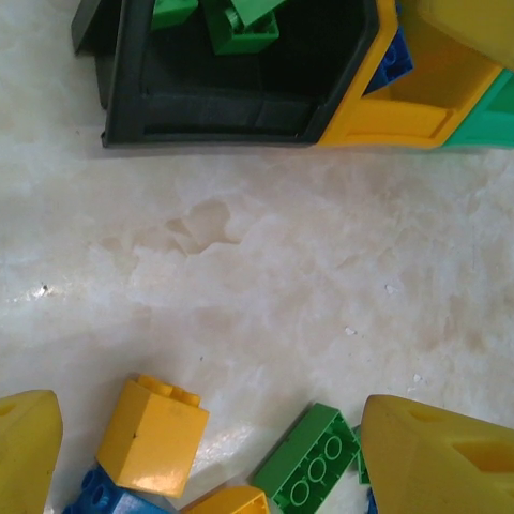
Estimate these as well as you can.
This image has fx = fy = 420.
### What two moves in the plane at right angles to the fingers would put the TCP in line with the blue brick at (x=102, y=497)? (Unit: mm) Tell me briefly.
Just 44 mm to the left and 89 mm down.

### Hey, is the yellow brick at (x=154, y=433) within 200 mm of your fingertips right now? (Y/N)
Y.

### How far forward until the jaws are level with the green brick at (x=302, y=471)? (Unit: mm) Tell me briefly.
Roughly 88 mm ahead of the tips.

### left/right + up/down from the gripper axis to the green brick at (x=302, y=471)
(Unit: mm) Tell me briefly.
Go 51 mm to the right and 135 mm down.

